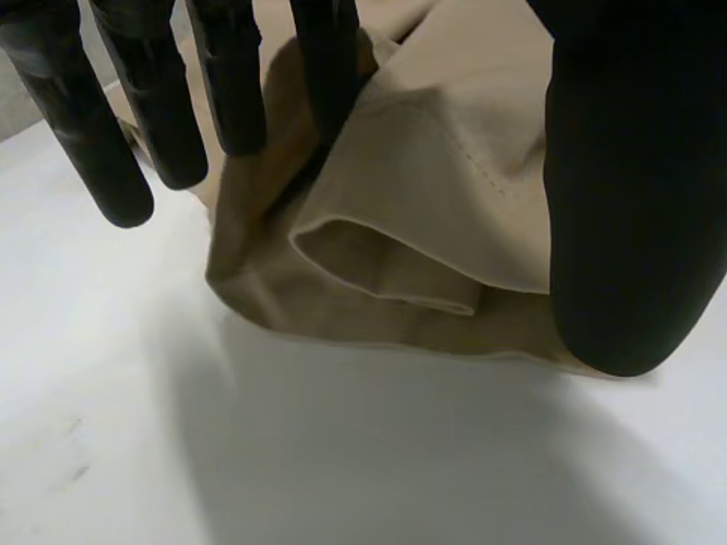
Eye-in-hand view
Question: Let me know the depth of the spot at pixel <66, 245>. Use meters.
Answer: around 0.317 m

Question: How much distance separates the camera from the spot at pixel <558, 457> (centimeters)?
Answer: around 13.2 cm

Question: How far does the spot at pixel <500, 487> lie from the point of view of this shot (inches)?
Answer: around 5.1 in

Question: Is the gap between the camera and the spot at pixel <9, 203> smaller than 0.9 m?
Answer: yes

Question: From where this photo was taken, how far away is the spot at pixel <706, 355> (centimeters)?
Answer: around 14.2 cm

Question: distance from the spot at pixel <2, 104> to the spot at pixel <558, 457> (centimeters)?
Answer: around 69.7 cm

